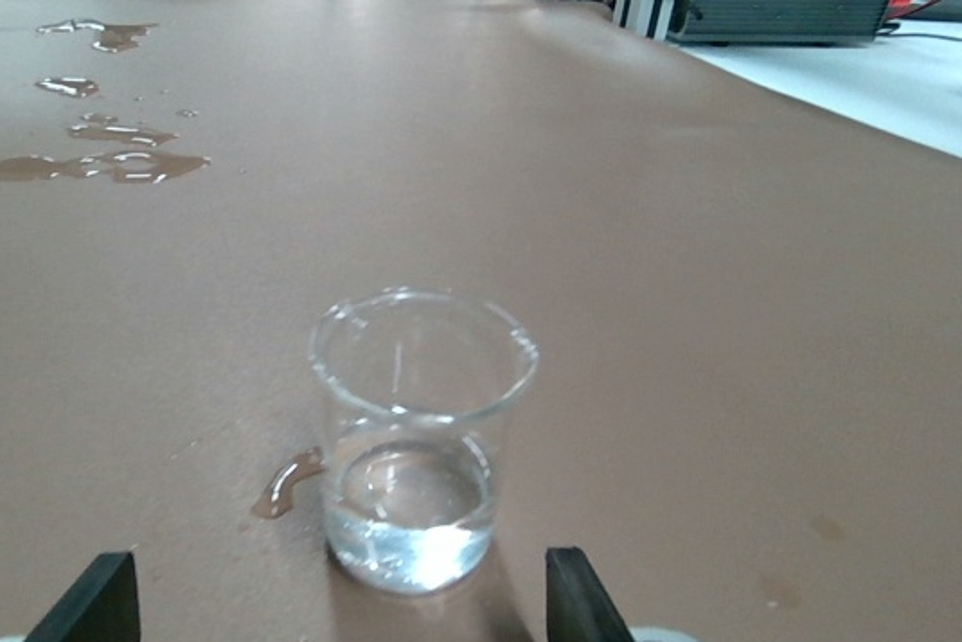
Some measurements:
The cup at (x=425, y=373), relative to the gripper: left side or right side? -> Right
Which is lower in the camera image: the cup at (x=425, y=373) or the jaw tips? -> The jaw tips
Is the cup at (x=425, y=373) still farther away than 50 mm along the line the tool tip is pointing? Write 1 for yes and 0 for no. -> 1
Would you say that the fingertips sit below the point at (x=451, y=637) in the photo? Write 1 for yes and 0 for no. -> 0
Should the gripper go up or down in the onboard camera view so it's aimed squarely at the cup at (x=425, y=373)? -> Up
